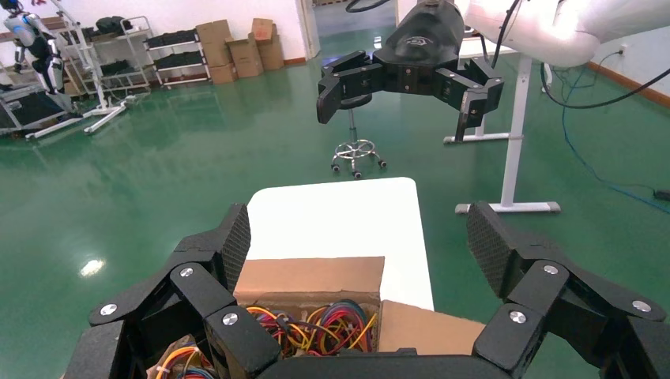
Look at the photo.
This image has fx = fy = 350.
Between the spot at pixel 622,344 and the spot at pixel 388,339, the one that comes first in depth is the spot at pixel 622,344.
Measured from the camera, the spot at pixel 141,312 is 96 mm away.
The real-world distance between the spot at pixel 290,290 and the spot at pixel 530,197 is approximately 1720 mm.
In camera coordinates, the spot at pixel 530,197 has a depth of 1785 mm.
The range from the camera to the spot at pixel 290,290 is 448 mm.
